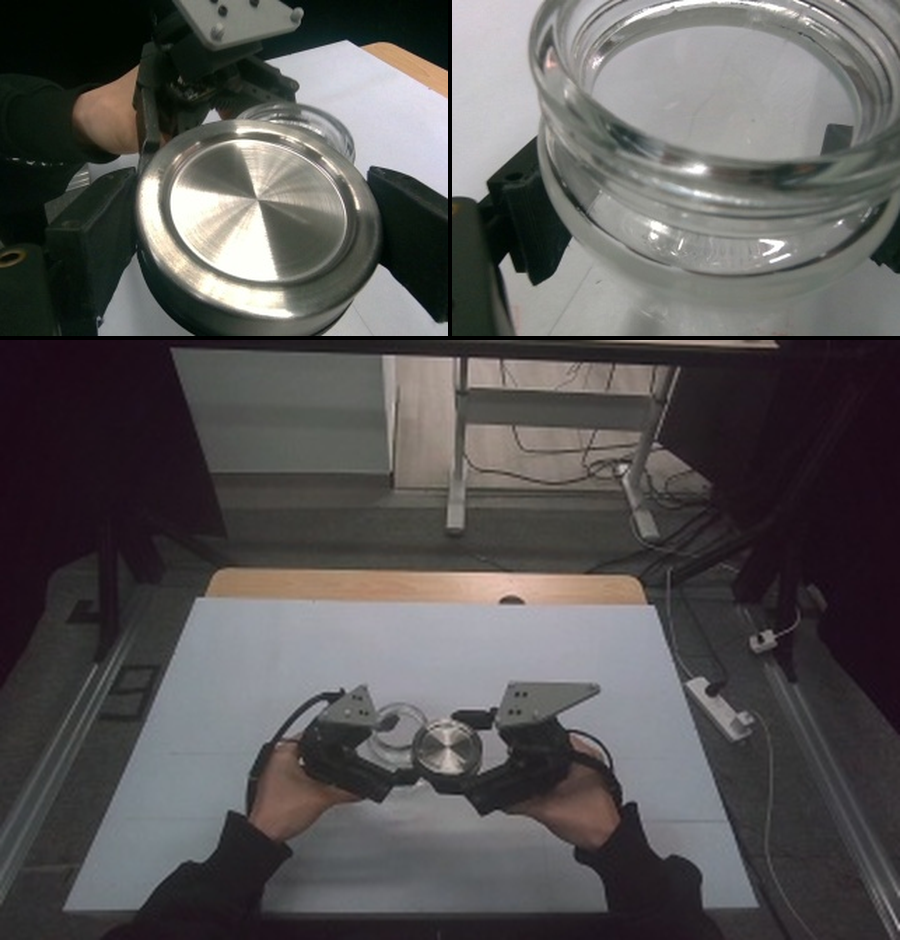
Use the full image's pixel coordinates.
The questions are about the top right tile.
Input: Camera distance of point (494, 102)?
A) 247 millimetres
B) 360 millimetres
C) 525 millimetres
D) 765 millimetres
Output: A) 247 millimetres
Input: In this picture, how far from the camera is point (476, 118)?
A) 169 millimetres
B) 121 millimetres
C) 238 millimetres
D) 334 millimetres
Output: C) 238 millimetres
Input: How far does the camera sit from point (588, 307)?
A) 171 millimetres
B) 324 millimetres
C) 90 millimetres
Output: A) 171 millimetres
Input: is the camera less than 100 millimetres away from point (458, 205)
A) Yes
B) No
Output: A) Yes
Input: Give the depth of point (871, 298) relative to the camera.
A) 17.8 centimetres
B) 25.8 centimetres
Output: A) 17.8 centimetres
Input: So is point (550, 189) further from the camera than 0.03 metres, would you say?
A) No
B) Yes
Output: B) Yes
